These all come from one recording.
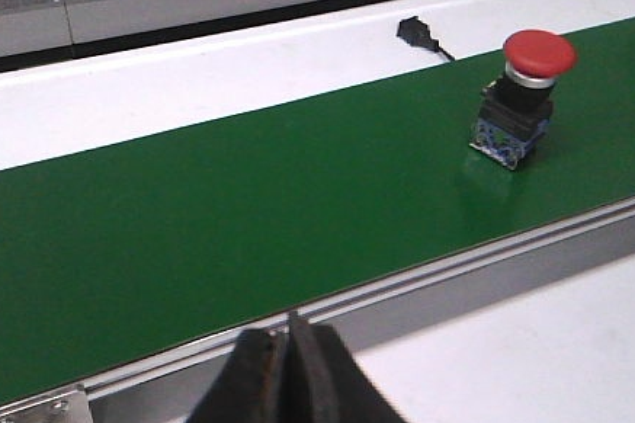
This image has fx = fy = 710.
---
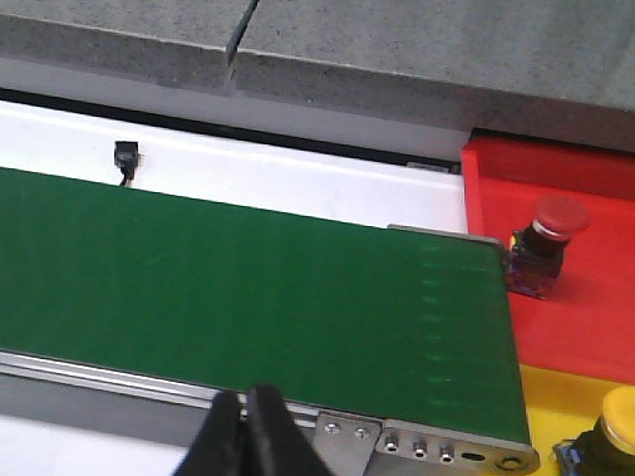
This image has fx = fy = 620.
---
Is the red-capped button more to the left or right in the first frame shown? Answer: Right
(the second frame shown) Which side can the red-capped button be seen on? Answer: Right
